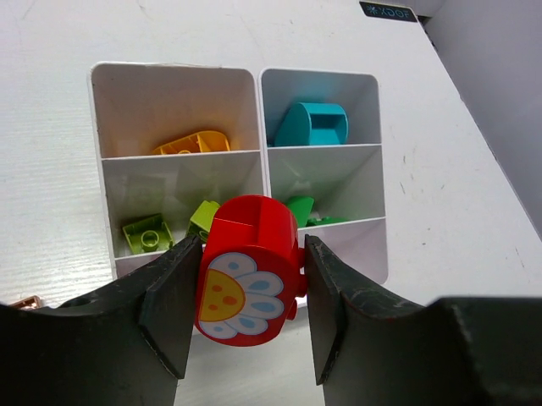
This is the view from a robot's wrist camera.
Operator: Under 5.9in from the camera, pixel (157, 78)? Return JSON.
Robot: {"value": false}
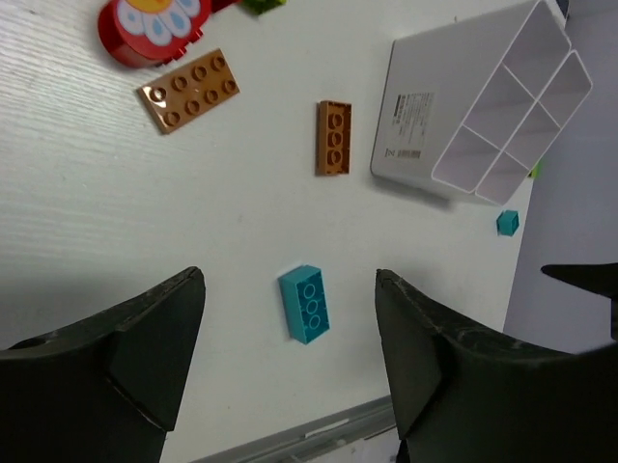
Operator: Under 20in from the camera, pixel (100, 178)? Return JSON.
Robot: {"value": true}
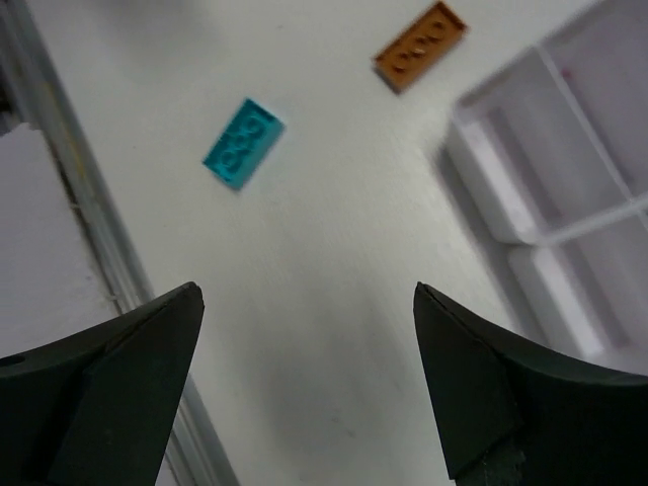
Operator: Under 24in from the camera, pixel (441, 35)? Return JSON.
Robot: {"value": true}
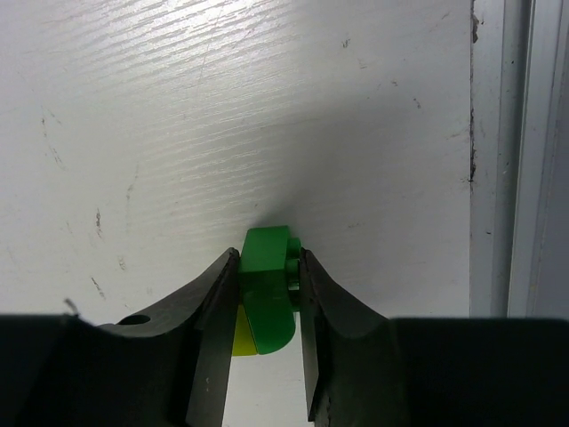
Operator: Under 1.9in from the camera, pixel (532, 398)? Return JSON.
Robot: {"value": true}
